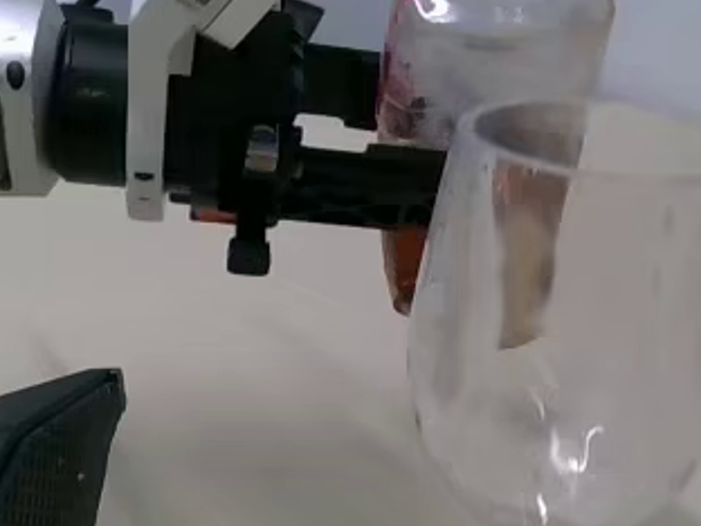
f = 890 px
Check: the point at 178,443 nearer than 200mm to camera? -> No
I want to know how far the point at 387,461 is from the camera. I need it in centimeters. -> Somewhere near 35.6cm.
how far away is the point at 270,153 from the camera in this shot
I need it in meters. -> Depth: 0.259m.
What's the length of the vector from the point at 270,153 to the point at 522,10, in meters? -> About 0.081m apart.
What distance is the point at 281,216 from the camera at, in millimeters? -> 282mm, roughly.
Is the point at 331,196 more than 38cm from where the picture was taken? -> No
